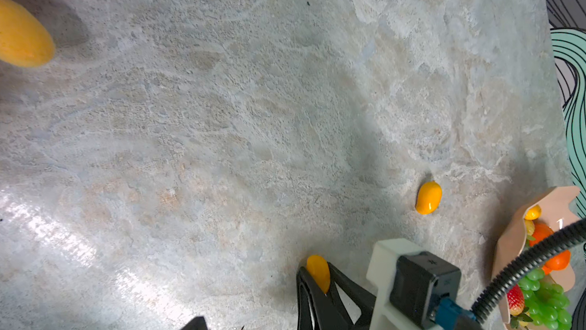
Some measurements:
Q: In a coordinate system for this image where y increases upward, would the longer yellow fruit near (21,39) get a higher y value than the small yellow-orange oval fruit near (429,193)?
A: yes
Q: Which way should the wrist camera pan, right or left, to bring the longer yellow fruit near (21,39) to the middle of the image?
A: left
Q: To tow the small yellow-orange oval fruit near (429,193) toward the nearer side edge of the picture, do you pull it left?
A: no
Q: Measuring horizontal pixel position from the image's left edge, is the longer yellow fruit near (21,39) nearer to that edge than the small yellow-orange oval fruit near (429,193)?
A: yes
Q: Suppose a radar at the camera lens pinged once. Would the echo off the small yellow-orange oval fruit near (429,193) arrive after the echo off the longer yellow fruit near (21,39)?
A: yes
